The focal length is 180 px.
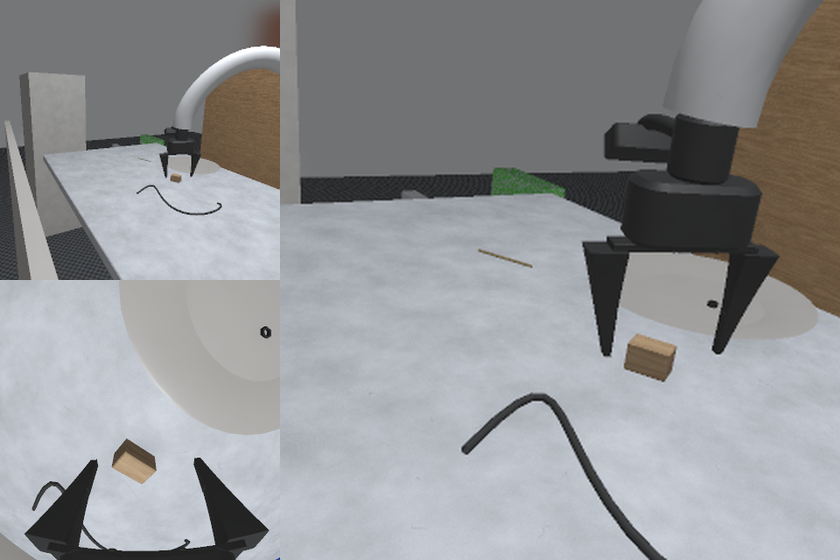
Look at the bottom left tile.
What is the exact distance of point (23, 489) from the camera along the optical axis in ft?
0.68

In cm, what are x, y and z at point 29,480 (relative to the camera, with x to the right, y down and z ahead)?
(-14.4, 7.5, 19.9)

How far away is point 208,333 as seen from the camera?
0.433 feet

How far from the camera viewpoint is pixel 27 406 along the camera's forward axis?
0.16 metres

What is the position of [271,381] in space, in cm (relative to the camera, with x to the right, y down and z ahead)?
(12.8, -4.0, 14.6)

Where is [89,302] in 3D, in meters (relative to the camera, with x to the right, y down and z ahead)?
(-0.041, -0.096, 0.125)

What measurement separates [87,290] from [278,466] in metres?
0.30

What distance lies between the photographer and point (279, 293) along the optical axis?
110mm

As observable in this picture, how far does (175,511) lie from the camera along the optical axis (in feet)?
0.73

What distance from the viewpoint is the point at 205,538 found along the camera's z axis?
258 mm

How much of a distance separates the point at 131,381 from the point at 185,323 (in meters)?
0.07

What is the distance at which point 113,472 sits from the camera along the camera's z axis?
19.3 centimetres

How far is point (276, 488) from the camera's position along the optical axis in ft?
0.70

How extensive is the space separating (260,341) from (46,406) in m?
0.21

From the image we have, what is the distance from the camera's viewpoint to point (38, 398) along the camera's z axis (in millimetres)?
157
